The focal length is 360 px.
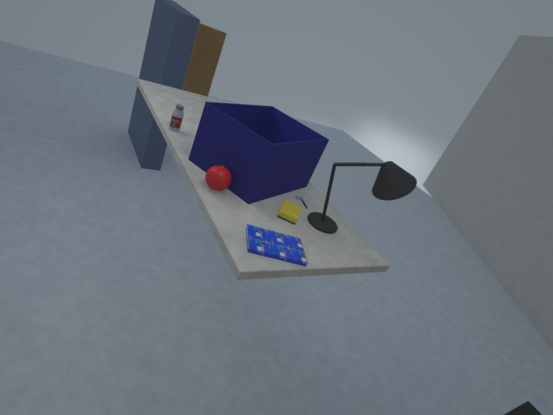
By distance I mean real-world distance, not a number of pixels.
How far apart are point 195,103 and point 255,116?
58.9 cm

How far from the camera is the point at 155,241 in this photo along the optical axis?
2308 millimetres

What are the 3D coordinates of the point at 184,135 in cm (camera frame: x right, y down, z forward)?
(-37.8, -29.6, 148.0)

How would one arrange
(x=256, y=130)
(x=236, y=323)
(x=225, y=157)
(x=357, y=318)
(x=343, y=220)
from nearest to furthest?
(x=225, y=157) < (x=343, y=220) < (x=256, y=130) < (x=236, y=323) < (x=357, y=318)

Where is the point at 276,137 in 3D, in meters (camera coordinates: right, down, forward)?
(-0.001, -0.300, 1.545)

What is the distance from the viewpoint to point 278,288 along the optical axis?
2379mm

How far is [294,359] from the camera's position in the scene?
1935 mm

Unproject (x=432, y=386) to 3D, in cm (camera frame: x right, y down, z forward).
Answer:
(93.0, 107.1, 215.8)

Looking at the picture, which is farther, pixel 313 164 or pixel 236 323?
pixel 236 323

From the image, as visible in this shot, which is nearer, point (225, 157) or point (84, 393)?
point (225, 157)

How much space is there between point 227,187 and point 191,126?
21.59 inches

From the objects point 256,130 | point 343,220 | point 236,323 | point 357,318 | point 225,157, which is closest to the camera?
point 225,157

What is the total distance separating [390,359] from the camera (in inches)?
87.49

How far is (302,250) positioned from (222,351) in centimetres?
101.6

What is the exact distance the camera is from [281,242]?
3.425ft

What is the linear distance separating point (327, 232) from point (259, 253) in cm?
33.5

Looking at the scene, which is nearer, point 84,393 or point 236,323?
point 84,393

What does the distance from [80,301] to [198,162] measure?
101.0 centimetres

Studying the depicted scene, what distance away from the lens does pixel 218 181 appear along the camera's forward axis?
113.9 centimetres

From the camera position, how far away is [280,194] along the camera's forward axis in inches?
53.14

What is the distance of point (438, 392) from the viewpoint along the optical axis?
213.8cm

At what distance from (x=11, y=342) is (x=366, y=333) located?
1892 millimetres

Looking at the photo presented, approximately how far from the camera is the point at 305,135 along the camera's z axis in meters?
1.468
